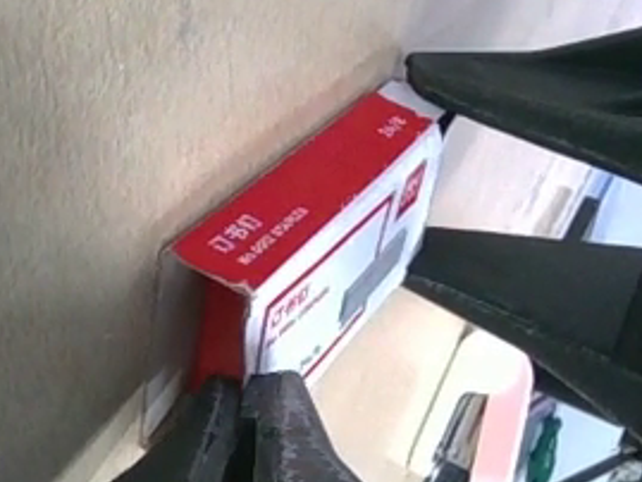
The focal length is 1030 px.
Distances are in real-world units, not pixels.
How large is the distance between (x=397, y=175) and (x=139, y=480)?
8.9cm

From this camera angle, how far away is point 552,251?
0.23 m

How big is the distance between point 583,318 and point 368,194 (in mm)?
69

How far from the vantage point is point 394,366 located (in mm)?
323

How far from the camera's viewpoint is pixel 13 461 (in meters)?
0.12

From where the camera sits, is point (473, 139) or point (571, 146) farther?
point (473, 139)

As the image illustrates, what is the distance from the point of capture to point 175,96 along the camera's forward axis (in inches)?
4.99

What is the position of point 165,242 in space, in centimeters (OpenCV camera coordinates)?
(-2.1, 0.0, 14.0)

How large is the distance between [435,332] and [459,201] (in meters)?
0.07

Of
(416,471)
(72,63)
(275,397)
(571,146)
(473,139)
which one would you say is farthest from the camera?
(416,471)

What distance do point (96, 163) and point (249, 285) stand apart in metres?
0.03

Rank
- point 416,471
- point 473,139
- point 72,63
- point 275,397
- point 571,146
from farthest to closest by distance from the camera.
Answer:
point 416,471
point 473,139
point 571,146
point 275,397
point 72,63

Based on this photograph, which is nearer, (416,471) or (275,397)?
(275,397)

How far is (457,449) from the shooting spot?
1.440 ft

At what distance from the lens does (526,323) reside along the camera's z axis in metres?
0.21

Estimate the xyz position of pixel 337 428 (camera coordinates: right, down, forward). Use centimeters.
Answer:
(0.5, 5.2, 28.6)

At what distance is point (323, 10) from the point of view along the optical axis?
6.24 inches

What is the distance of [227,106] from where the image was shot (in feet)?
0.46

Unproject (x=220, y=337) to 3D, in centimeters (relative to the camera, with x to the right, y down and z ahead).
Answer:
(-1.5, 1.4, 15.0)

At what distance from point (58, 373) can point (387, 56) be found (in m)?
0.10

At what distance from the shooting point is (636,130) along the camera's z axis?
0.18 meters
